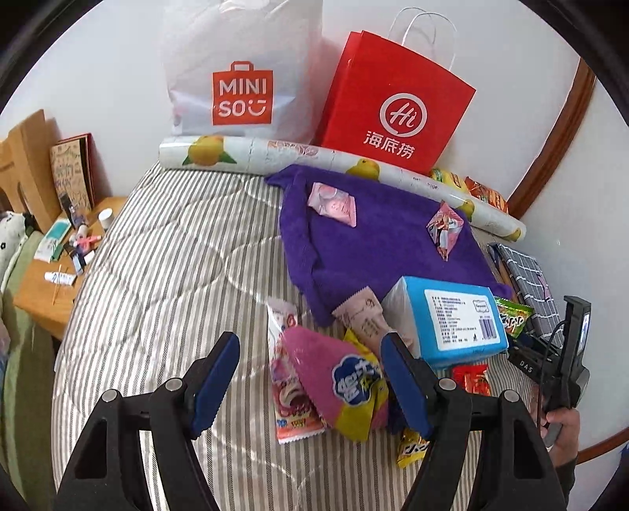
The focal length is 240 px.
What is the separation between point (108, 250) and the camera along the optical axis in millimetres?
216

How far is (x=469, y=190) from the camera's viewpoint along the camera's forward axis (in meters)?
0.521

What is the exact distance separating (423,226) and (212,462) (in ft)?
1.452

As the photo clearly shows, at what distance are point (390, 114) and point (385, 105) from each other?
19 millimetres

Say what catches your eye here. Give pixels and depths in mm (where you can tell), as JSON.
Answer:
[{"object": "pink triangular packet", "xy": [444, 228], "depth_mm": 334}, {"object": "red paper bag", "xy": [397, 110], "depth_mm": 307}, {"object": "green packet", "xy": [511, 317], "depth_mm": 252}, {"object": "rolled lemon-print sheet", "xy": [275, 153], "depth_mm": 318}, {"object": "blue tissue pack", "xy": [452, 318], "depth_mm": 206}, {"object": "cluttered wooden side table", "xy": [67, 260]}]

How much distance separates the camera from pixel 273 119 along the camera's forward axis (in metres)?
0.297

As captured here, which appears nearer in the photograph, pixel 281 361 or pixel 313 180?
pixel 281 361

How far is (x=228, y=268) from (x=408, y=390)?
21.8cm

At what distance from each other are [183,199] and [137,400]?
29.6cm

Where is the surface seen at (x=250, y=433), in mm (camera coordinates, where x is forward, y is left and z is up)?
(160, 48, -130)

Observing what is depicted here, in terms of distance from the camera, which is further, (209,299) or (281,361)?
(209,299)

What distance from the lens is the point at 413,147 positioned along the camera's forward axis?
0.363 m

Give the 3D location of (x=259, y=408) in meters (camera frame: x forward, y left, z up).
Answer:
(0.175, 0.042, -0.113)

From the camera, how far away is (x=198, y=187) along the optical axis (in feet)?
1.023

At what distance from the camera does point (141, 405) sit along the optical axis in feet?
0.199

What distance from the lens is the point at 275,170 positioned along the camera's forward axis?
1.109 feet

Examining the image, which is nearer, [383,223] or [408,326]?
[408,326]

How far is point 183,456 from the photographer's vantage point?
4.3 cm
